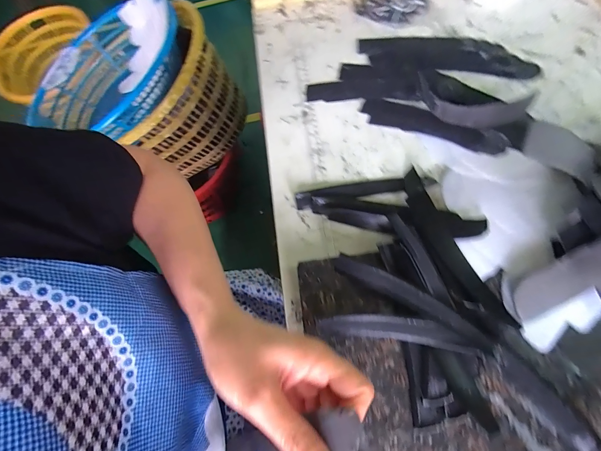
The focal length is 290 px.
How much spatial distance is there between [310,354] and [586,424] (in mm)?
233

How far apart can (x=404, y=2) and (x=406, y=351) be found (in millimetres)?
488

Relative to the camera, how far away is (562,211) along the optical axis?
0.283 meters

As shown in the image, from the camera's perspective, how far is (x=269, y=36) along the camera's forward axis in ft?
1.585

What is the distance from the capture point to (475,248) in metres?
0.285

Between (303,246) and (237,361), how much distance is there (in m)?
0.171

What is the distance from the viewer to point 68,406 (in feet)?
0.545

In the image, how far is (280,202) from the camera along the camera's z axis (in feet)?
1.199

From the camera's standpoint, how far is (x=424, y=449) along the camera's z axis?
24.1 cm

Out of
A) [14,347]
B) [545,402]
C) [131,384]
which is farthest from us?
[545,402]

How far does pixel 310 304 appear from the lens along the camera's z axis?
0.973 ft

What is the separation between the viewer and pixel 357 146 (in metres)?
0.382

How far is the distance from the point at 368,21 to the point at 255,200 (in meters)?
0.790

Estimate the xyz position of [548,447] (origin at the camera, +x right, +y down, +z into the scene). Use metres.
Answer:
(0.199, 0.178, 0.230)

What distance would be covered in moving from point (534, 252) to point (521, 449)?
0.555 feet

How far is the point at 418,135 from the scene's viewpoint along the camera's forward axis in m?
0.371

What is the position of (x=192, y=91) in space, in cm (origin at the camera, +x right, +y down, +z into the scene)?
(-28.9, -35.9, 77.0)

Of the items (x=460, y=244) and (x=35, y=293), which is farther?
(x=460, y=244)

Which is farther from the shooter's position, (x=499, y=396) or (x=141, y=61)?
(x=141, y=61)

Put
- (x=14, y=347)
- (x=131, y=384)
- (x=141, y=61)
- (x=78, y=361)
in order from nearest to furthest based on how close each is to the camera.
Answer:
(x=14, y=347)
(x=78, y=361)
(x=131, y=384)
(x=141, y=61)

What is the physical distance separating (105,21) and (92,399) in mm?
1221

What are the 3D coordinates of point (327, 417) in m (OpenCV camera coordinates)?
(0.017, 0.119, 0.177)

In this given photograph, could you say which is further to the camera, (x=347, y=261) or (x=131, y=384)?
(x=347, y=261)
